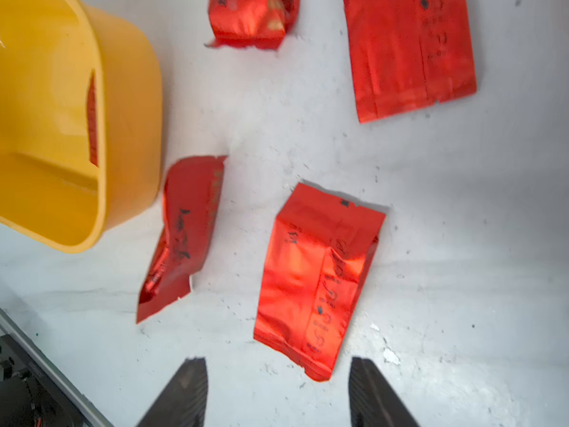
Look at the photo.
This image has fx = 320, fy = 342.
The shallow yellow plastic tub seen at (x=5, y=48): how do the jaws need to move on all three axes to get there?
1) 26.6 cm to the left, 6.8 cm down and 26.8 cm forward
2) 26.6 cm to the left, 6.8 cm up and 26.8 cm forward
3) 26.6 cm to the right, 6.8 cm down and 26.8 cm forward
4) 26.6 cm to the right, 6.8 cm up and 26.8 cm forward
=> 2)
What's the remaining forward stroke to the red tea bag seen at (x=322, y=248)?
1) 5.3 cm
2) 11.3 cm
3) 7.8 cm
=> 3)
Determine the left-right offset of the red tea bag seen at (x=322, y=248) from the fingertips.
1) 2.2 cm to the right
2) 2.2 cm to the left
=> 1)
